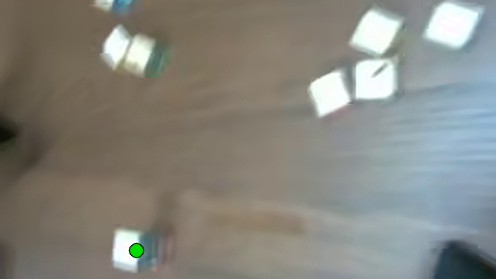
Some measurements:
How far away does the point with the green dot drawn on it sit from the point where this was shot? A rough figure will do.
~20 inches
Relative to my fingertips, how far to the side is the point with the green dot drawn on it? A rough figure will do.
Left by 4 inches
